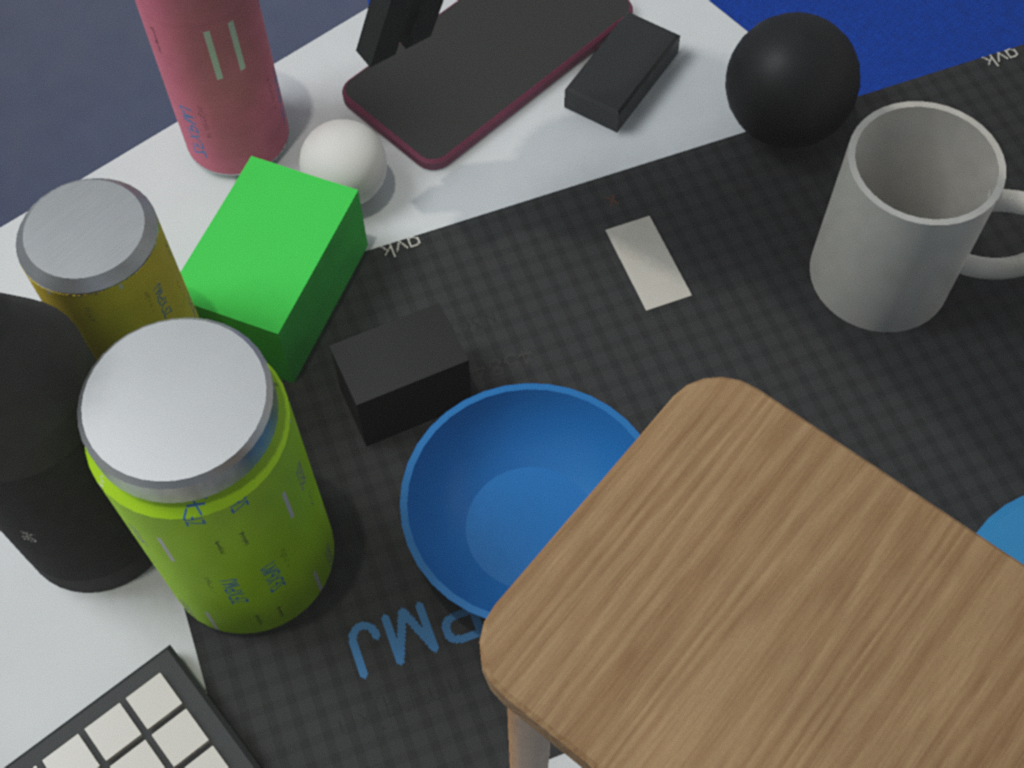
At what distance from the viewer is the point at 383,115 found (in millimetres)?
676

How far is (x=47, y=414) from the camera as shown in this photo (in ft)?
1.468

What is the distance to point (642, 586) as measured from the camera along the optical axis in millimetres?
257

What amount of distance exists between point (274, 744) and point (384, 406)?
14.7 centimetres

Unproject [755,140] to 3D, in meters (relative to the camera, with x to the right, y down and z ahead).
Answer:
(0.126, -0.126, 0.676)

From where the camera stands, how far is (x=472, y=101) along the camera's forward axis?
26.79 inches

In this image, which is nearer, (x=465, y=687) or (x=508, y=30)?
(x=465, y=687)

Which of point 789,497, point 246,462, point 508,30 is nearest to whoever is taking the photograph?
point 789,497

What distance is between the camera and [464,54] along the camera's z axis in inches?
27.41

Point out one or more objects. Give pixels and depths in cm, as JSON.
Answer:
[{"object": "ball", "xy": [345, 156], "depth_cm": 62.4}, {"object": "bowl", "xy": [503, 484], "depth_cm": 57.9}]

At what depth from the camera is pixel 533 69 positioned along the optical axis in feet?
2.266

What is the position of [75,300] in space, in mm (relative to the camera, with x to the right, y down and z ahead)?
(-161, -31, 484)

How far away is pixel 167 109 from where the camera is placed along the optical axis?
1060 mm

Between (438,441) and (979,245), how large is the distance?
288mm

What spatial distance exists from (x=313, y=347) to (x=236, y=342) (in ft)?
0.557

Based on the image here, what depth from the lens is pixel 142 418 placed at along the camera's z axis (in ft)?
1.428

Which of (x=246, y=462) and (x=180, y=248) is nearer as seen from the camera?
(x=246, y=462)

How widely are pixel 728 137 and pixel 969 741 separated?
477 mm
